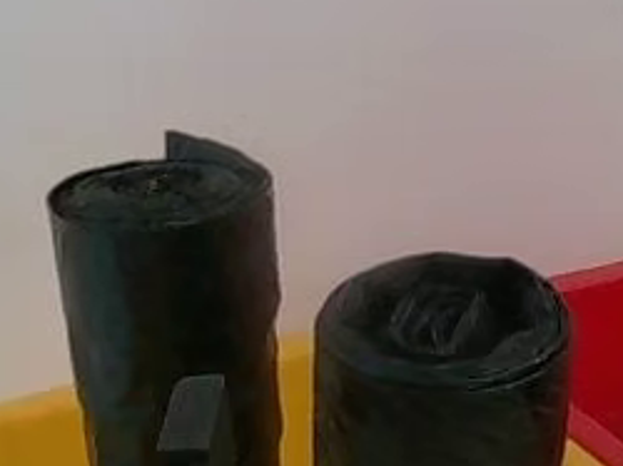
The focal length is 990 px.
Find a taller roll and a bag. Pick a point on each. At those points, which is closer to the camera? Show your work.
Taller roll: pixel (170, 337), depth: about 20.3 cm
Bag: pixel (439, 459), depth: about 14.9 cm
Compare the depths: 14.9 < 20.3
Answer: bag
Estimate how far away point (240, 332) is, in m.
0.214
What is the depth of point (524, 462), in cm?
15.5
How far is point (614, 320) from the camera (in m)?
0.416
